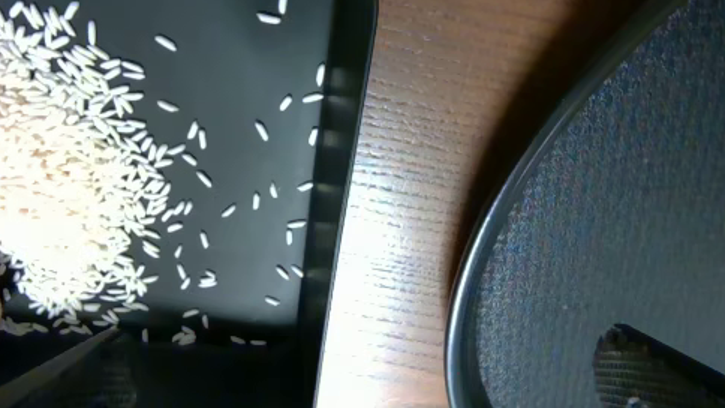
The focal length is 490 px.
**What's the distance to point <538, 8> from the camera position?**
Roughly 14.4cm

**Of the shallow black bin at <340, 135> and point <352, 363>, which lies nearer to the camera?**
The shallow black bin at <340, 135>

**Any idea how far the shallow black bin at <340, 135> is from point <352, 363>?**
Roughly 11.6cm

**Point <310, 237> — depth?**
Roughly 18.1cm

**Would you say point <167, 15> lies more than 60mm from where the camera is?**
Yes

